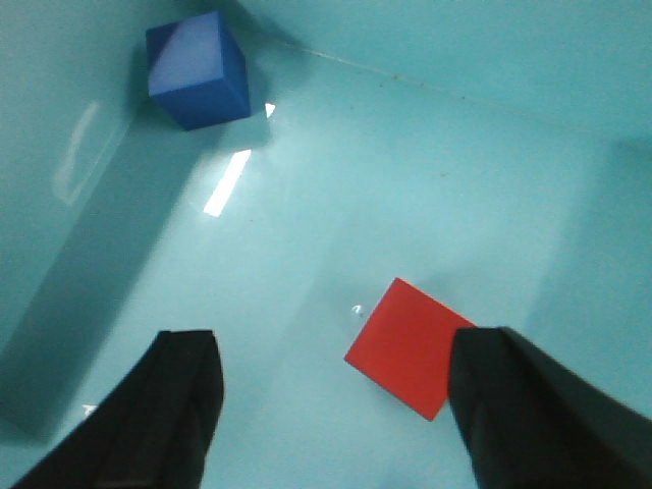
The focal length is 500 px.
How far away from the viewer does the spot at (x=55, y=285) sit? No need to be exact. Say it as you would aloud.
two hundred forty-eight millimetres
How far back from the lens is the spot at (x=278, y=398)? No need to be exact. Say it as you would aloud.
two hundred seventeen millimetres
I want to know how far the spot at (x=347, y=367) is from the camera. No need to be exact. Say it as you would aloud.
two hundred fifteen millimetres
Estimate how far from the lens the spot at (x=296, y=239) is. No need to be exact. Say it as you would aloud.
two hundred thirty-four millimetres
Taking depth into account, what's the distance between the spot at (x=270, y=361) and the spot at (x=55, y=285)? No need to be exact. Say it as you would aloud.
one hundred fourteen millimetres
